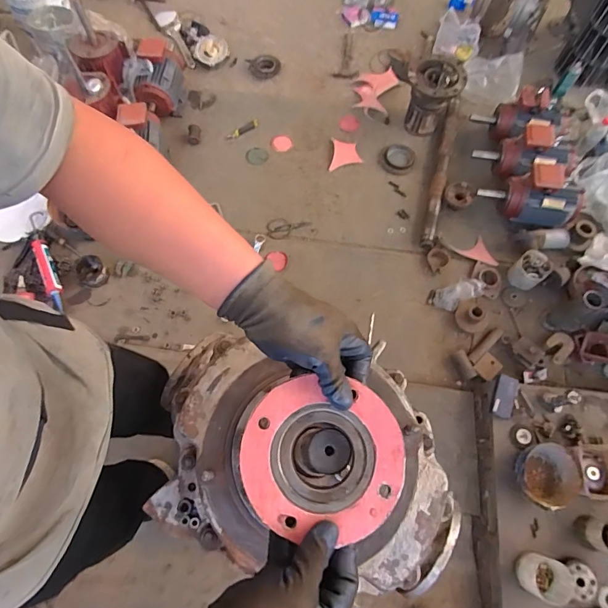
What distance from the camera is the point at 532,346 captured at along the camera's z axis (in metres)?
1.420

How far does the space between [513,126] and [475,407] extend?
1195 mm

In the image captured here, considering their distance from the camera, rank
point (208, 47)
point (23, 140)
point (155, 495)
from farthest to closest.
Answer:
point (208, 47) > point (155, 495) > point (23, 140)

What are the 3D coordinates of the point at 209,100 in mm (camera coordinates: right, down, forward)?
(-431, -929, 1866)

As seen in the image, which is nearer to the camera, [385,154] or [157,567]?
[157,567]

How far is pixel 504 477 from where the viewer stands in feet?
4.189

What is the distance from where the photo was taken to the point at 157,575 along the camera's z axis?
1.210 metres

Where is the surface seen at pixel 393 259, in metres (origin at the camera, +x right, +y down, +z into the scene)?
(0.354, -0.176, 1.615)

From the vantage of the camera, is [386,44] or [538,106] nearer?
[538,106]

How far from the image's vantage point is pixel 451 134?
184.0 cm

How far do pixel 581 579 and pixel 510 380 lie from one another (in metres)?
0.561

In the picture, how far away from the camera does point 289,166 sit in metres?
1.755

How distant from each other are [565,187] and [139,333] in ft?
5.464

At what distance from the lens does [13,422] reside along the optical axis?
363 mm

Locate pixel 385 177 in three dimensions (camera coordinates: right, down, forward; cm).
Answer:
(34.7, -54.0, 175.3)

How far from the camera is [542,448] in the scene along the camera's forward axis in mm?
1263

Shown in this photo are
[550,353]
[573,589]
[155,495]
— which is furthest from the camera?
[550,353]

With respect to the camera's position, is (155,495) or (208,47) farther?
(208,47)

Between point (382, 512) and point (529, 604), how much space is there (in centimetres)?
114.3

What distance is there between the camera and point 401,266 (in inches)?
63.14

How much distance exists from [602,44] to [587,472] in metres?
1.828

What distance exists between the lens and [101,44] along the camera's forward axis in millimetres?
1646

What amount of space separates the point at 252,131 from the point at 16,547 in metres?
1.700
